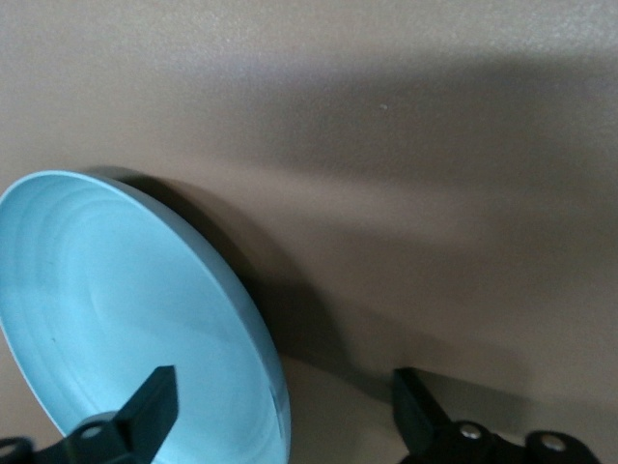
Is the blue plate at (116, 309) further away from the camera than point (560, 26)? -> yes
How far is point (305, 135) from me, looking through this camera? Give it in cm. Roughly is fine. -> 13 cm
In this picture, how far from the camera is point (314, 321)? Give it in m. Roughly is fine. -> 0.15 m
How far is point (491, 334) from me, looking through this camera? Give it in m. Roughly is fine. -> 0.12 m
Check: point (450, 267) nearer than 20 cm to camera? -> yes
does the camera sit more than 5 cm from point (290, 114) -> yes
